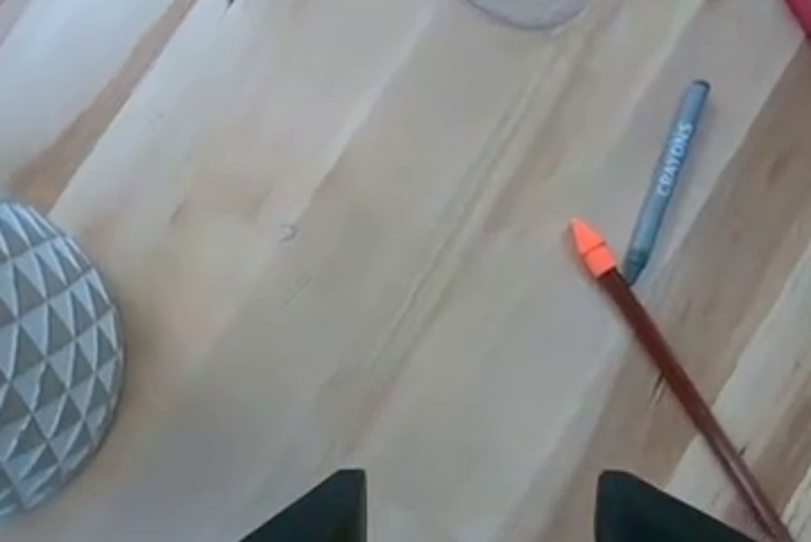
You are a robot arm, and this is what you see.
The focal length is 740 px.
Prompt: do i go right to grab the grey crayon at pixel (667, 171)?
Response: yes

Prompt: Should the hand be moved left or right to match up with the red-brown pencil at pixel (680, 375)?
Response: right

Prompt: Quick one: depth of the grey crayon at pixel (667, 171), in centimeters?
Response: 29.2 centimeters

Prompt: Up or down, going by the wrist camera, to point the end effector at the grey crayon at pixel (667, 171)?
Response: up

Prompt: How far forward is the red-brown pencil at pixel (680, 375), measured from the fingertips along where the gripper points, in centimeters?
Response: 17.3 centimeters

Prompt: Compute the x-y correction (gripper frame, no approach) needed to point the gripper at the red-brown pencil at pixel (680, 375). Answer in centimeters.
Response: right by 8.8 centimeters and down by 4.0 centimeters

